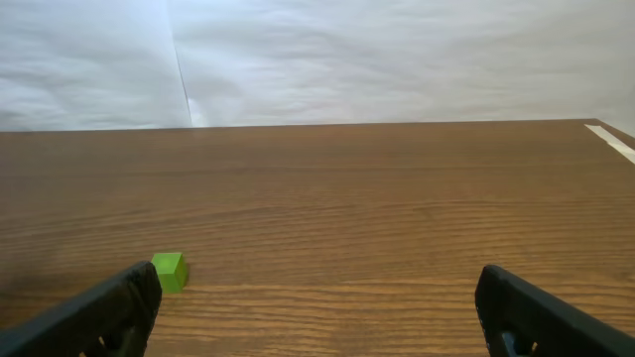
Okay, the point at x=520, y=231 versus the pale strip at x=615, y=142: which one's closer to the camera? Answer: The closer one is the point at x=520, y=231.
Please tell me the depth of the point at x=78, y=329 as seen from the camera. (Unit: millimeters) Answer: Around 68 mm.
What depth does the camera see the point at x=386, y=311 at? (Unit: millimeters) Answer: Looks like 282 mm.
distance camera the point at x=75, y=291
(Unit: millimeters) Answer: The point at x=75, y=291 sits about 308 mm away.
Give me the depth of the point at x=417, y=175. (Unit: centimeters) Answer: About 47 cm from the camera.
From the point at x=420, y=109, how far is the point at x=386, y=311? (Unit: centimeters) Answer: Best guess: 45 cm.
